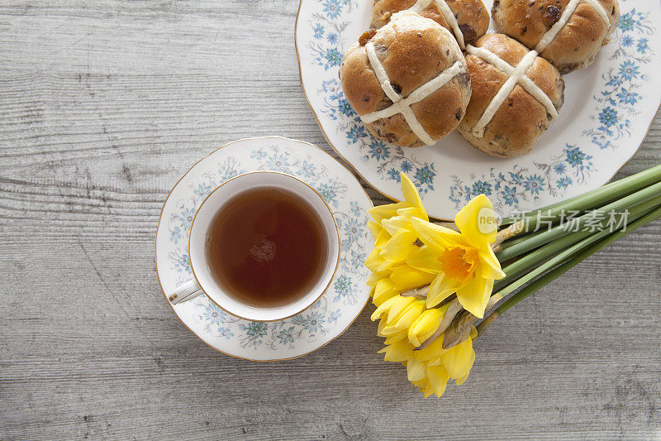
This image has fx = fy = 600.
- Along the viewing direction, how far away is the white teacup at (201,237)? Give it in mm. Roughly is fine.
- The white teacup at (201,237) lies at roughly 355 mm from the camera.
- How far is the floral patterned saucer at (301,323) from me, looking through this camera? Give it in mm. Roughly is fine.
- Looking through the camera, the floral patterned saucer at (301,323) is about 377 mm away.
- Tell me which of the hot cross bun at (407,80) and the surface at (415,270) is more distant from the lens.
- Depth comparison of the hot cross bun at (407,80) and the surface at (415,270): the farther is the hot cross bun at (407,80).
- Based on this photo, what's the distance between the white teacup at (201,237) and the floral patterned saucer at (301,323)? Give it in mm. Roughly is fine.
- Taking depth into account, the white teacup at (201,237) and the floral patterned saucer at (301,323) are 83 mm apart.
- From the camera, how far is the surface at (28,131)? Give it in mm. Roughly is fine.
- Seen from the camera, the surface at (28,131) lies at a depth of 409 mm.
